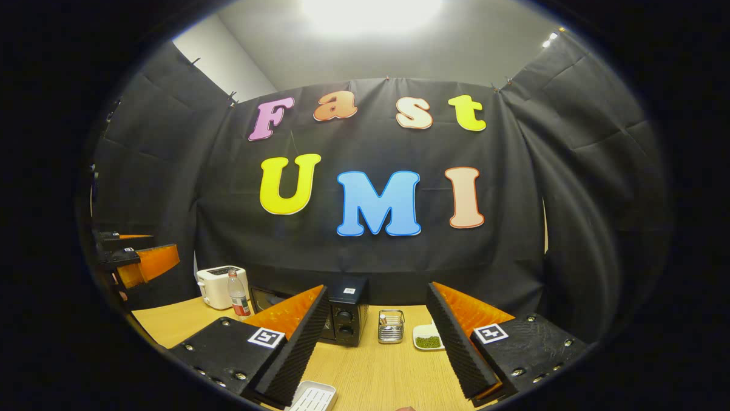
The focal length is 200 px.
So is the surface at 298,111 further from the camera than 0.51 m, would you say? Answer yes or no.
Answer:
yes
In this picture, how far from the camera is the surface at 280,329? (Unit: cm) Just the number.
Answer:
7.6
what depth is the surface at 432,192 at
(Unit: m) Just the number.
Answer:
0.754
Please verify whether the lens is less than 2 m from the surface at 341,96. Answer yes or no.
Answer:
yes
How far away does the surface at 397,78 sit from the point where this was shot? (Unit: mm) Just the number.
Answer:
908
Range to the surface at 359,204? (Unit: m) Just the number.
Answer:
0.787
